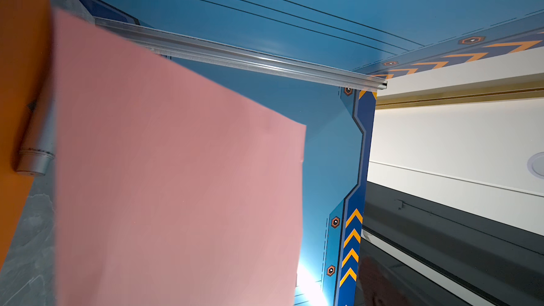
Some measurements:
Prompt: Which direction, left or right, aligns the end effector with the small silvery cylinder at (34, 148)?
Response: Left.

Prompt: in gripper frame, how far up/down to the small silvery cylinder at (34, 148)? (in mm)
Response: Down by 23 millimeters.

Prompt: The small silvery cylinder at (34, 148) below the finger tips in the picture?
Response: No.

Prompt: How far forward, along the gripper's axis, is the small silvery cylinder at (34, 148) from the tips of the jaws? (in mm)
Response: 164 millimeters.

